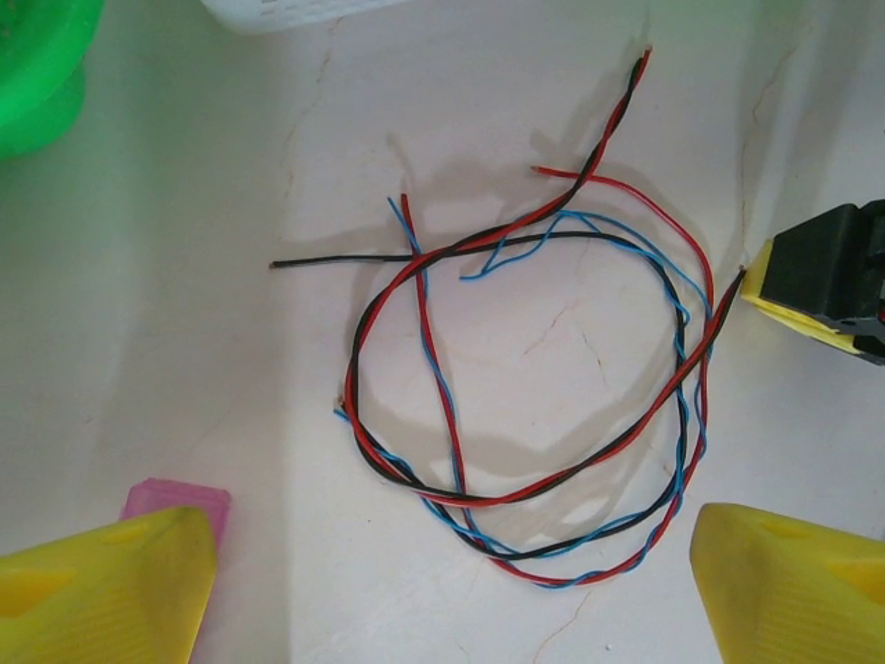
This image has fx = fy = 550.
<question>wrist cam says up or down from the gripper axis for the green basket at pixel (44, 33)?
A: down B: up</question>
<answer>B</answer>
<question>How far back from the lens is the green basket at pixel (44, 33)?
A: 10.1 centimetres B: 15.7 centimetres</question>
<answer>B</answer>
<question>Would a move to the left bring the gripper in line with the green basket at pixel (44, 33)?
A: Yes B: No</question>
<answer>A</answer>
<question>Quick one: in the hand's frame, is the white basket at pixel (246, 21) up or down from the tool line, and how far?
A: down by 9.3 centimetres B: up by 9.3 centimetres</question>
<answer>B</answer>
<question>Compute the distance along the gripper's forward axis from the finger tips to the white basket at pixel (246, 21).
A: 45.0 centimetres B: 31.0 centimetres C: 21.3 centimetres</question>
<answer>C</answer>
